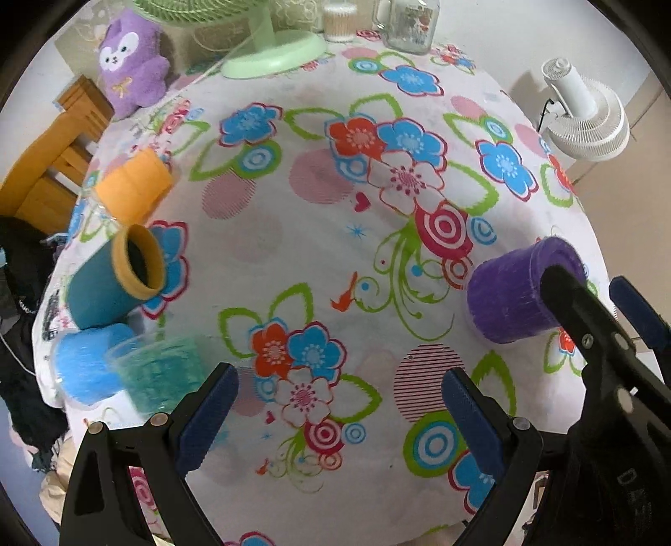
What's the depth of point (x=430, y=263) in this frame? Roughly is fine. about 19 cm
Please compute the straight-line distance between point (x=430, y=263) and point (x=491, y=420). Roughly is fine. about 14 cm
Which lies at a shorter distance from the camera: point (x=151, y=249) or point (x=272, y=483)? point (x=272, y=483)
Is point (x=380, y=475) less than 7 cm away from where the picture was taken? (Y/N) N
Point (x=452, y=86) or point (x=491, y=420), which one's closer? point (x=491, y=420)
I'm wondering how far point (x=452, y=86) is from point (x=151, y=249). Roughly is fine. about 42 cm
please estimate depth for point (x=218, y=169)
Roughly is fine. about 22 cm
